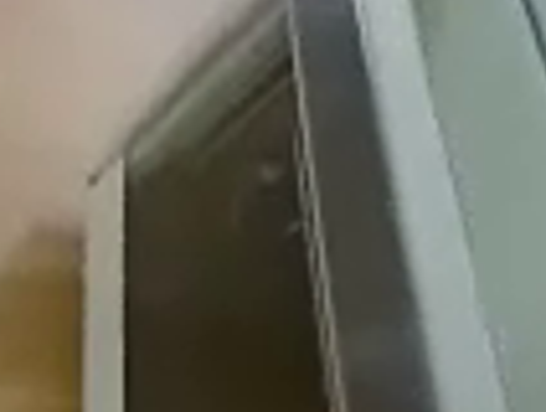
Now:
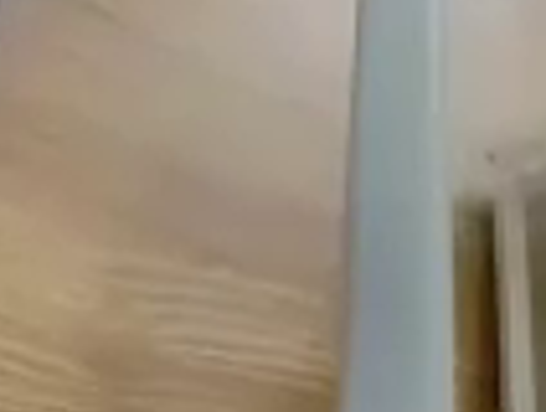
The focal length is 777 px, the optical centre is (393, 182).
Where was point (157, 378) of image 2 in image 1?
out of view
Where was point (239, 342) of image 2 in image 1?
out of view
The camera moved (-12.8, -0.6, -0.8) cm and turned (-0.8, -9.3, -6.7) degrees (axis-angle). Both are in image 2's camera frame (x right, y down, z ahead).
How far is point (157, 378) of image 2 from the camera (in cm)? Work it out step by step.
Same point in image 1: out of view, so can't triangulate
Depth ≈ 25.3 cm
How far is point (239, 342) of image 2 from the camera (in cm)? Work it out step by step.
Same point in image 1: out of view, so can't triangulate
Depth ≈ 27.9 cm
